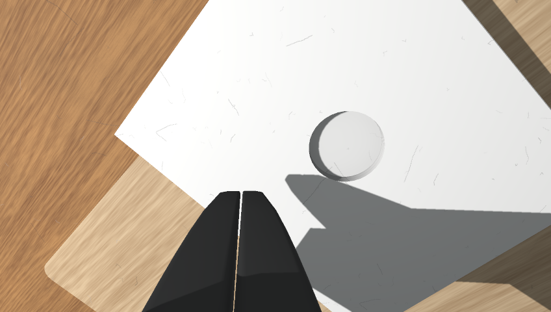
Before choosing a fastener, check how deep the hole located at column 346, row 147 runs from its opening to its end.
Approximately 0.6 centimetres.
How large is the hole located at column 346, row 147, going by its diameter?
Approximately 3.4 centimetres.
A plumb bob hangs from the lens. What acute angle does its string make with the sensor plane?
Approximately 69 deg.
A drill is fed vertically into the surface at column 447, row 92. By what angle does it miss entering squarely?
Approximately 0 deg.
